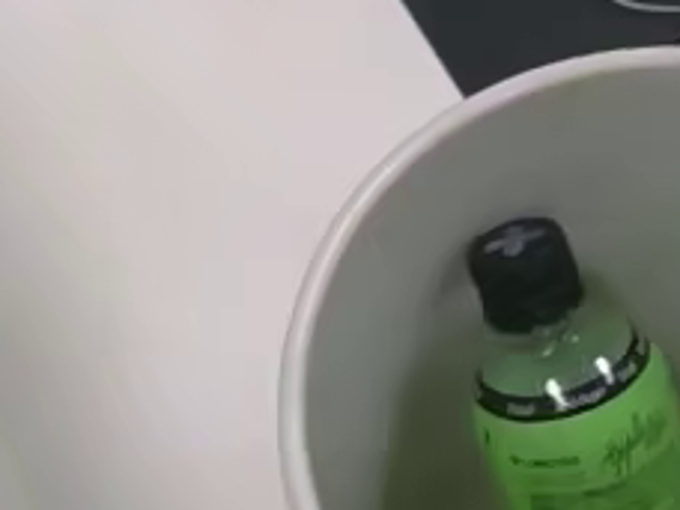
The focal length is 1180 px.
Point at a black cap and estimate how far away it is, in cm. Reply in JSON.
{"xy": [526, 272], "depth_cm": 34.6}
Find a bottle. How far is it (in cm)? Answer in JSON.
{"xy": [597, 463], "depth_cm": 34.4}
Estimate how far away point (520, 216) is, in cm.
35.0
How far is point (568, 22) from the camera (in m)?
1.626
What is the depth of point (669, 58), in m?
0.319
